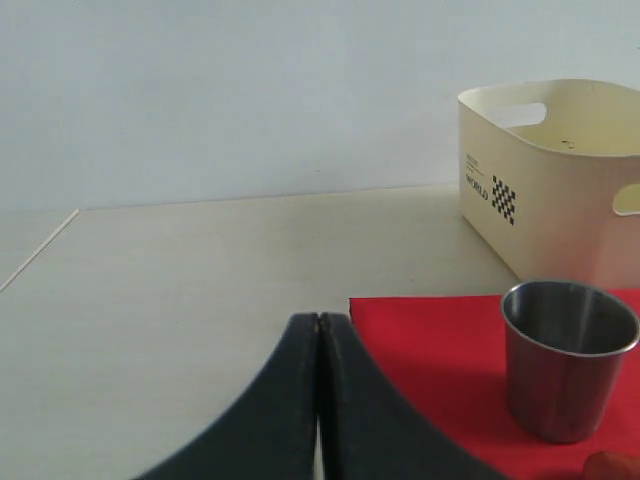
[request] the depth at the spot at pixel (531, 435)? Give it in mm.
[reply] approx. 311 mm
[request] Measure the spot at pixel (324, 301) to the spot at pixel (79, 76), straight line. Give it in mm.
[reply] approx. 419 mm
[request] What's the camera depth reading for the spot at pixel (240, 200)? Give it in mm.
[reply] approx. 688 mm
[request] Check the photo: how much farther is the spot at pixel (79, 76) than the spot at pixel (618, 226)? Give it in mm.
[reply] approx. 231 mm
[request] how far away is the spot at pixel (489, 89) from the camera in this shot
Give it in mm.
[reply] approx. 548 mm
